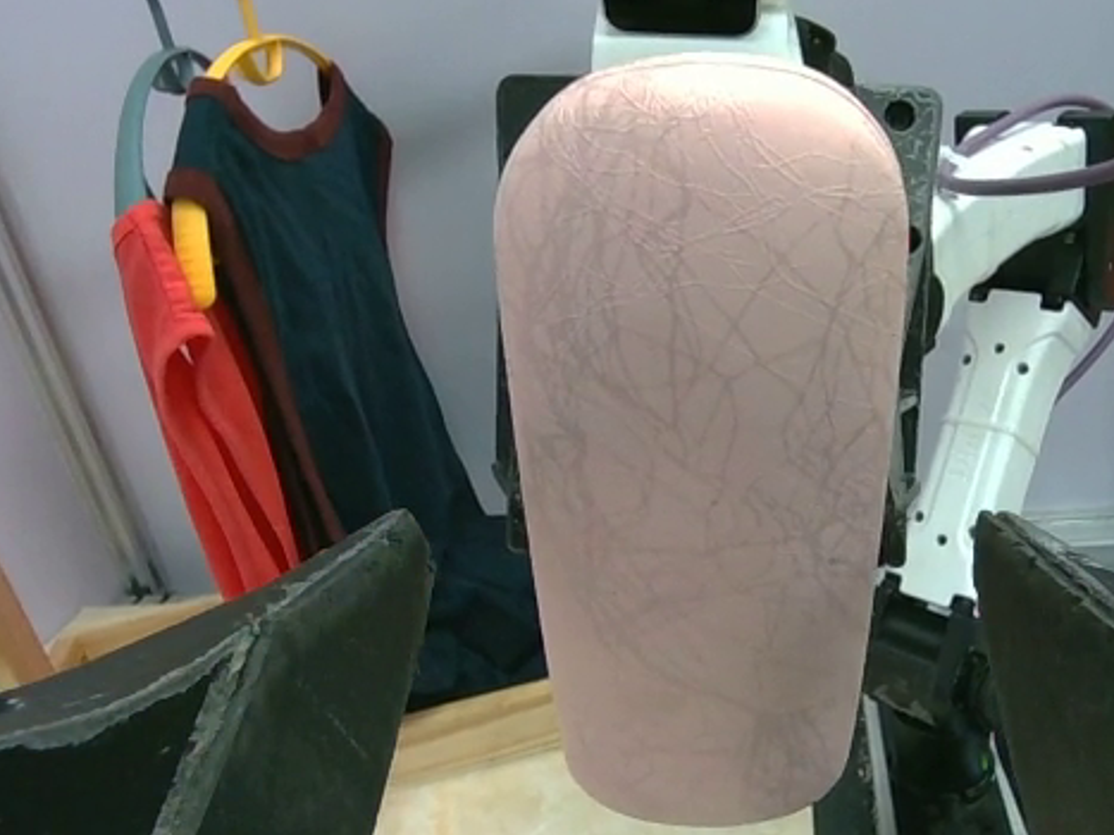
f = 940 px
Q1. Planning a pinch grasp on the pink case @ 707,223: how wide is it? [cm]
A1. 6 centimetres.

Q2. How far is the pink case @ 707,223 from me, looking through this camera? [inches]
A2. 5 inches.

